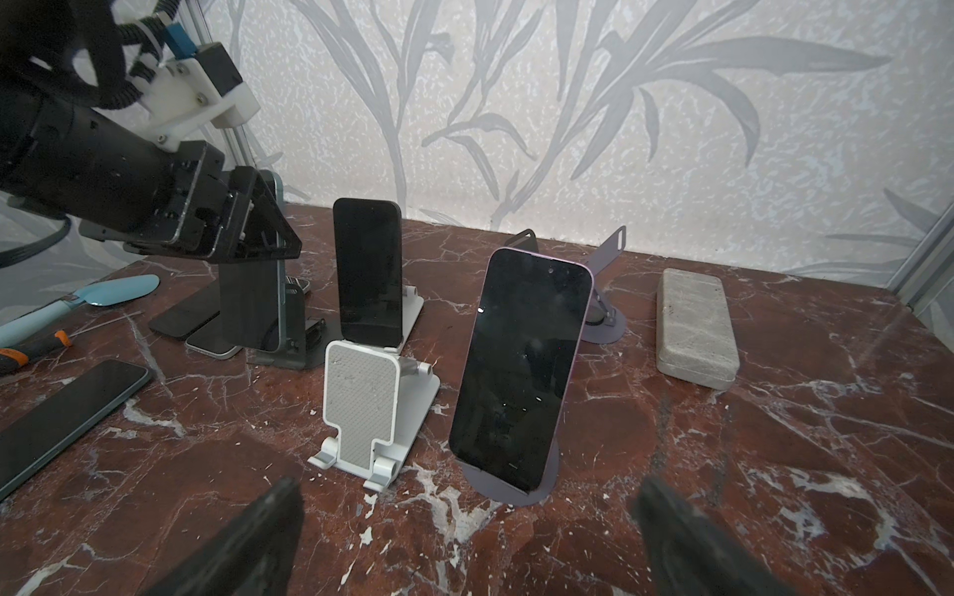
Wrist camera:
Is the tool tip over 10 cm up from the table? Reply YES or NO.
YES.
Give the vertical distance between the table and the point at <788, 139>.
Its height is 15.9 cm.
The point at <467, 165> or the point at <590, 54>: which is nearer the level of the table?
It's the point at <467, 165>.
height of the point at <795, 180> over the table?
It's 11.2 cm up.
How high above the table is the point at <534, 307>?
Its height is 13.7 cm.
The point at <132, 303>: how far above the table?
Its height is 0.0 cm.
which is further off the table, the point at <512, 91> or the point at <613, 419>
The point at <512, 91> is higher.
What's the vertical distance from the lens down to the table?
The camera is at 27.2 cm.
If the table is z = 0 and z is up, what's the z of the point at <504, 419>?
Its height is 7.6 cm.
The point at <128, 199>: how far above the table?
It's 20.5 cm up.
